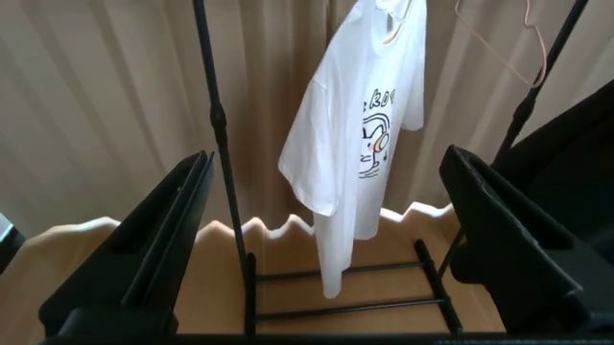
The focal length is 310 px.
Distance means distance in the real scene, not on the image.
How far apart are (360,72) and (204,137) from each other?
2.571 feet

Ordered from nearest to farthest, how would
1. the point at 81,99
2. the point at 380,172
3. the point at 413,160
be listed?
the point at 380,172
the point at 81,99
the point at 413,160

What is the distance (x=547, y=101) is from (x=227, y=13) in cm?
120.1

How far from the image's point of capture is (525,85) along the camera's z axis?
44.89 inches

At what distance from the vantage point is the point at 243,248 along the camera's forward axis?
1.023m

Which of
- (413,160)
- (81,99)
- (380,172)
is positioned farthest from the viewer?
(413,160)

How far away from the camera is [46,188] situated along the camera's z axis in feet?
4.266

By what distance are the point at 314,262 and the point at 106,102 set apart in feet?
3.292

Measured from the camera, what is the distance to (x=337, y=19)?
878 mm

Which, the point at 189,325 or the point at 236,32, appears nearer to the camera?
the point at 236,32

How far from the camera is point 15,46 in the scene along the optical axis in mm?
912

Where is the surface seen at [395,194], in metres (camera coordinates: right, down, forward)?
(0.424, 0.112, 1.488)

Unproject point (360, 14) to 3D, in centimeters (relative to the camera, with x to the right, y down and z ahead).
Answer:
(8.2, -23.6, 47.4)

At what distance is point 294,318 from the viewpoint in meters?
1.183

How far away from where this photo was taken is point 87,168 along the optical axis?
1.239 meters

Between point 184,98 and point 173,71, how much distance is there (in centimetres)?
9.8

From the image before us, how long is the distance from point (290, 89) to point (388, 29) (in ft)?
1.707

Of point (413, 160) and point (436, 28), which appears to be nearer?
point (436, 28)

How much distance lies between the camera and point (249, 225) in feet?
4.961

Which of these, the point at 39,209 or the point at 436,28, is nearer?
the point at 436,28

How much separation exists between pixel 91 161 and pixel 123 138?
0.198 m

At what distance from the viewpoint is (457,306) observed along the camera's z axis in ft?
4.011

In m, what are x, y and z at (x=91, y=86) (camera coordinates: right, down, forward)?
(-0.697, -0.271, 1.008)
